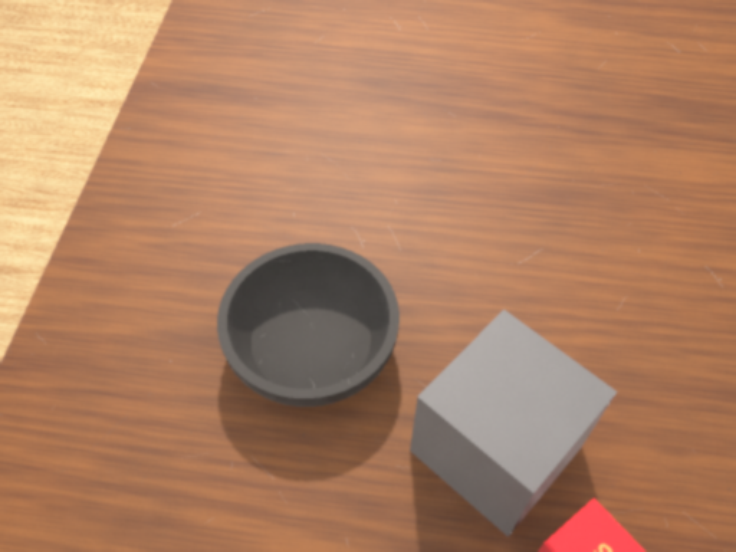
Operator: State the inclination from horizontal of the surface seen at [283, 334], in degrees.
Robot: 0
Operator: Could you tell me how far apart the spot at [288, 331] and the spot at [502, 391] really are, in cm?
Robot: 10
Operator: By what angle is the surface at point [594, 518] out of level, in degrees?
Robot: 0
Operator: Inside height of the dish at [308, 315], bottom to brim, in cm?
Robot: 2
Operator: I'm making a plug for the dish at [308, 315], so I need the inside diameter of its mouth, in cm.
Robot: 7
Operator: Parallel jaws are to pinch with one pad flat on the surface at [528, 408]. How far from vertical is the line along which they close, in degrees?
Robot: 0
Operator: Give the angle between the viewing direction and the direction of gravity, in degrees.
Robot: 35
